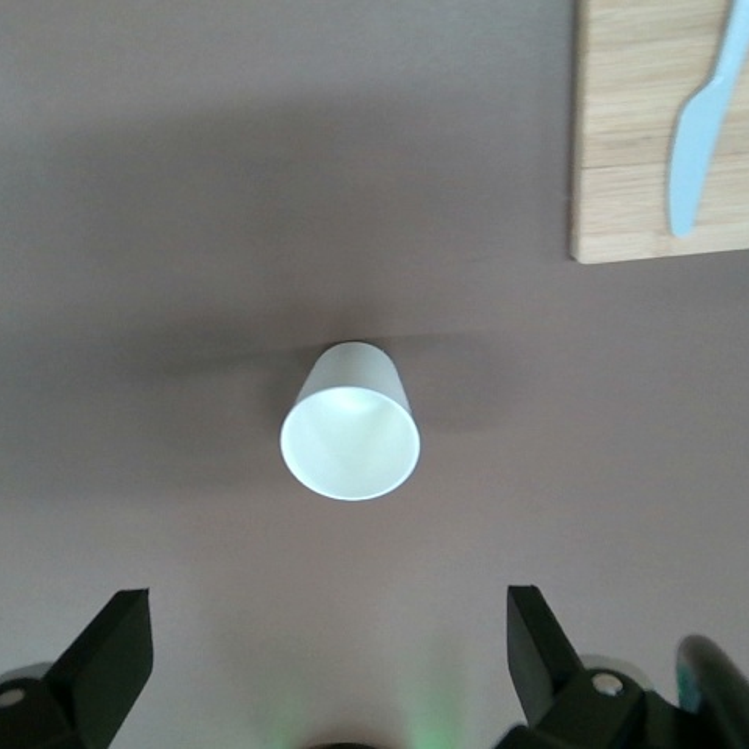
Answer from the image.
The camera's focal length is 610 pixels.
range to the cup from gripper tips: 22.6 centimetres.
